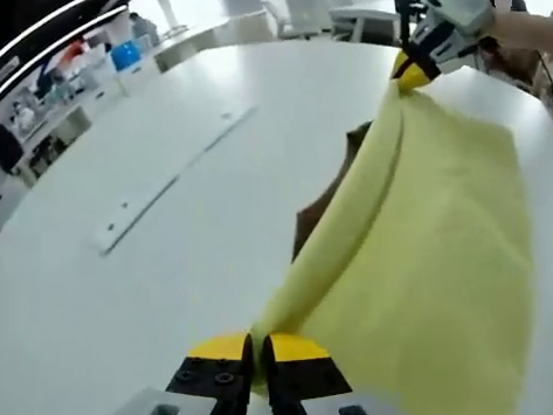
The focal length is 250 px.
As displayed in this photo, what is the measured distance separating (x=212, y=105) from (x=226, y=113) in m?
0.061

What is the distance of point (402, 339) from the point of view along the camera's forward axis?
4.86 inches

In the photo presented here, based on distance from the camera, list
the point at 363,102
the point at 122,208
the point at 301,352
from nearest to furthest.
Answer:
the point at 301,352
the point at 122,208
the point at 363,102

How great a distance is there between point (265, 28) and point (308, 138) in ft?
10.448

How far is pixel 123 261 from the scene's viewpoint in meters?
0.214

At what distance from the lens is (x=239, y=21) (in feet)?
7.499

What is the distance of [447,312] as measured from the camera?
5.02 inches

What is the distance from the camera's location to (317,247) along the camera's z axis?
0.497 feet

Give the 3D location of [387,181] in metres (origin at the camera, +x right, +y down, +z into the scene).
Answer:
(0.096, -0.023, 0.198)

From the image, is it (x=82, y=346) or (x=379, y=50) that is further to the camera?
(x=379, y=50)

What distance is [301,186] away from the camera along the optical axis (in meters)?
0.230

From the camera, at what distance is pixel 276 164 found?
25.8 centimetres

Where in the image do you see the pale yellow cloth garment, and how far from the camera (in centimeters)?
(433,270), 14.7 centimeters

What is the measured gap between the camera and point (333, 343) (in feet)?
0.421

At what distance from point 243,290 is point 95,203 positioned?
281mm

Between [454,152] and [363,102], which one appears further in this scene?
[363,102]

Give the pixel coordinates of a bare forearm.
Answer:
(544,33)

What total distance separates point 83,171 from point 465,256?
60.0cm

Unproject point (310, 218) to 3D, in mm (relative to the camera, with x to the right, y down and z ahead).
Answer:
(28, 8, 204)
